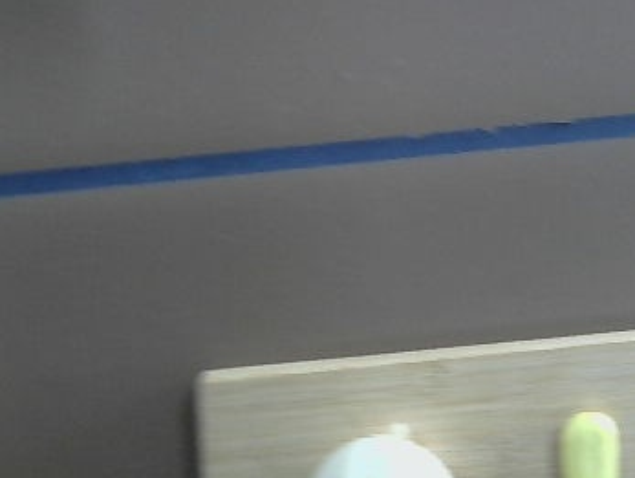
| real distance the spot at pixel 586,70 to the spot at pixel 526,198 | 61mm |
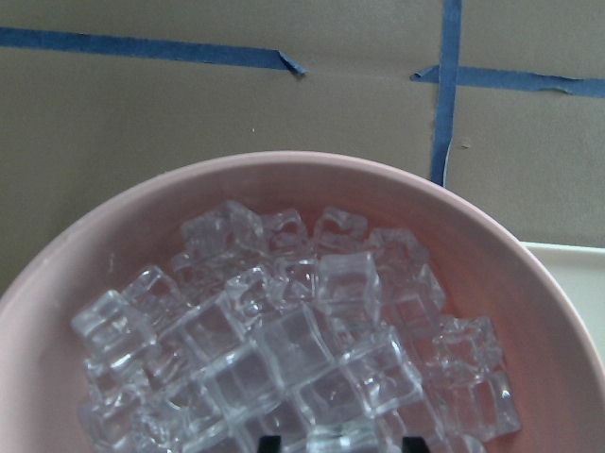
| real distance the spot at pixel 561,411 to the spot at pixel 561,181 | 133mm |
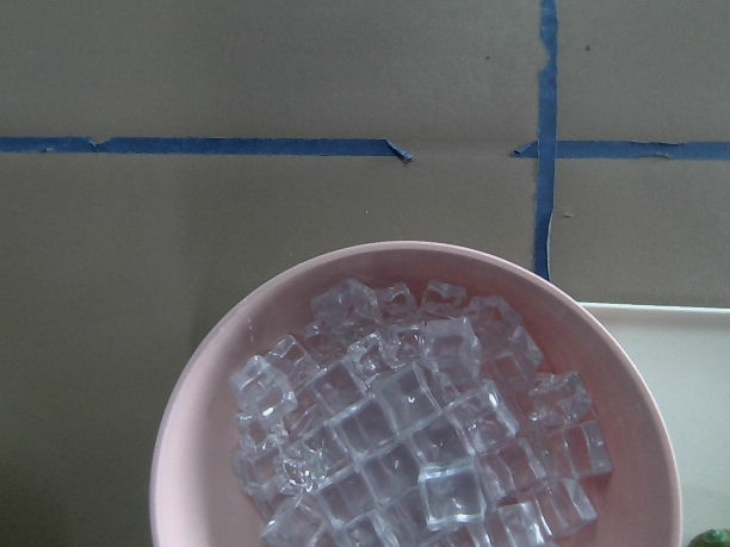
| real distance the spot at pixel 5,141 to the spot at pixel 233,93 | 150mm |
